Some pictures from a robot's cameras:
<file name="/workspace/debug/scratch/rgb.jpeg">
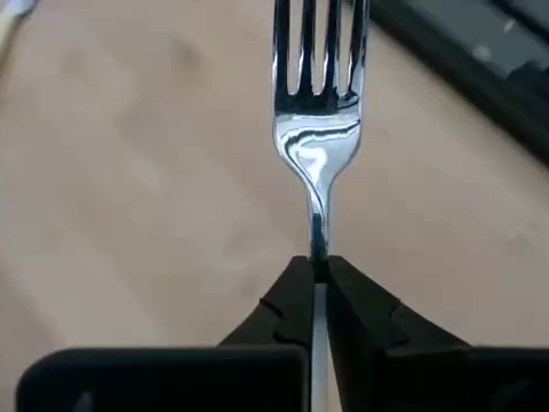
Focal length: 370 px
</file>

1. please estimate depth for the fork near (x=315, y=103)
Approx. 3.9 inches
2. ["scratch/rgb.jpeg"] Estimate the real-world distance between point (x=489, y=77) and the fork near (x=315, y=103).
Approx. 8.2 inches
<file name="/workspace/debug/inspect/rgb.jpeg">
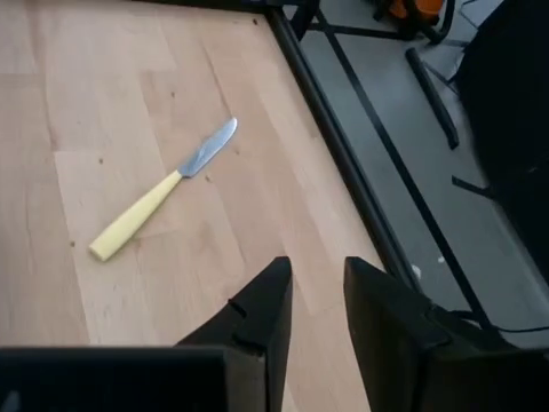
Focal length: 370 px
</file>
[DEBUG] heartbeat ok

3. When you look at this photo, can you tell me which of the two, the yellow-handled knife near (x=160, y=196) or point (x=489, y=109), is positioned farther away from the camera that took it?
Point (x=489, y=109)
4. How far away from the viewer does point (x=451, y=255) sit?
Approx. 65.9 inches
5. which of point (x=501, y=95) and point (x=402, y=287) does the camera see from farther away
Point (x=501, y=95)
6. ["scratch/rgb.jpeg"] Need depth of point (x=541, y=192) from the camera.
Approx. 9.2 inches
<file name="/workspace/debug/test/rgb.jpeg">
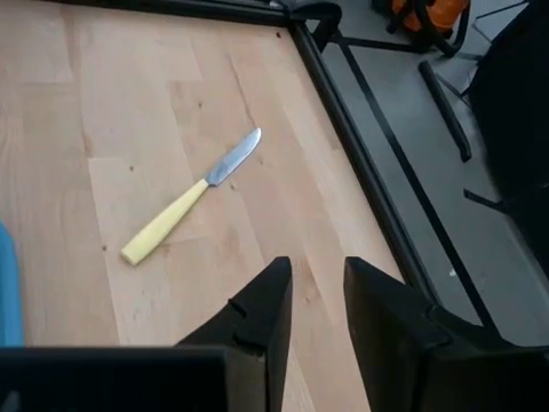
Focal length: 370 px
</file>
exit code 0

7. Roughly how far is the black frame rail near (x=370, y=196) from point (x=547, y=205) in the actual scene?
Approx. 74.5 inches
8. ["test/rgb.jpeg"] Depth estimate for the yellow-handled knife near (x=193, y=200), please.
Approx. 14.3 inches
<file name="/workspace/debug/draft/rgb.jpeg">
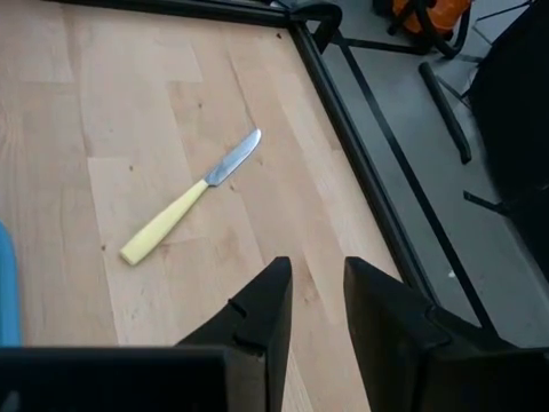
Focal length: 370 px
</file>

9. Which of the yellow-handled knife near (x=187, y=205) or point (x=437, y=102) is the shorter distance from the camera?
The yellow-handled knife near (x=187, y=205)
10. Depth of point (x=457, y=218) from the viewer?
Approx. 72.0 inches
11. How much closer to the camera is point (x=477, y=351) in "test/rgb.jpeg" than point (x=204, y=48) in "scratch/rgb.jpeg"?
8.5 inches
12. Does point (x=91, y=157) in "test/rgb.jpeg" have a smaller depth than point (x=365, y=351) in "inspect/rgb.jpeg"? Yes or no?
No
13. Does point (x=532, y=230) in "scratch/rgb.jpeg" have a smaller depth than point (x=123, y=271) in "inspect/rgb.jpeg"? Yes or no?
Yes
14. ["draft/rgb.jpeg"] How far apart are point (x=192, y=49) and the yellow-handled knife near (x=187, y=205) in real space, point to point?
Approx. 8.8 inches
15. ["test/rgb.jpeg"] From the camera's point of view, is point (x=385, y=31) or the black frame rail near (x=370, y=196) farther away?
Point (x=385, y=31)
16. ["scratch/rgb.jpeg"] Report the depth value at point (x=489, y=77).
Approx. 9.7 inches
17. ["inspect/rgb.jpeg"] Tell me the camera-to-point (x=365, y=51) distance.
Approx. 84.9 inches
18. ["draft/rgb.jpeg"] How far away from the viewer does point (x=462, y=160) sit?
Approx. 81.4 inches
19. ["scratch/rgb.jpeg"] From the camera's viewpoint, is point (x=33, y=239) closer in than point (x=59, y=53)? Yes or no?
Yes
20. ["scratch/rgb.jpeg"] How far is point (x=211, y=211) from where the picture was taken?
Approx. 9.2 inches
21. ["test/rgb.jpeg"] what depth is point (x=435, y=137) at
Approx. 81.0 inches
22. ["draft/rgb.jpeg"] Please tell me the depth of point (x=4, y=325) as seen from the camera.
Approx. 10.1 inches
